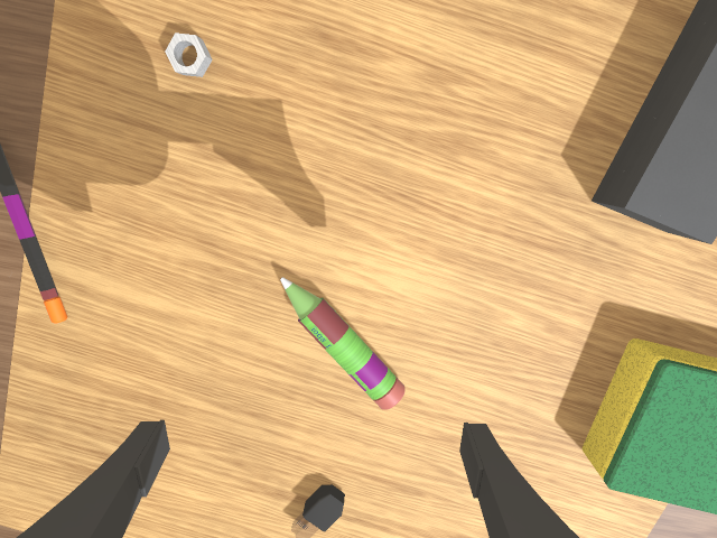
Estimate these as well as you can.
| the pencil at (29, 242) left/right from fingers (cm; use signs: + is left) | 15.2 |
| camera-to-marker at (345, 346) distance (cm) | 21.8 |
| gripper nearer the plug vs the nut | plug |
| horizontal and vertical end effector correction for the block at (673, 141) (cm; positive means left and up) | (-14.3, 8.6) |
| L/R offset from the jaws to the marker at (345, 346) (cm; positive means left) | -0.9 |
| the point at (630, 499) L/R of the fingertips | right |
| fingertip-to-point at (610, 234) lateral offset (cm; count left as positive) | -14.1 |
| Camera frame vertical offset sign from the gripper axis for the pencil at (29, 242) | up |
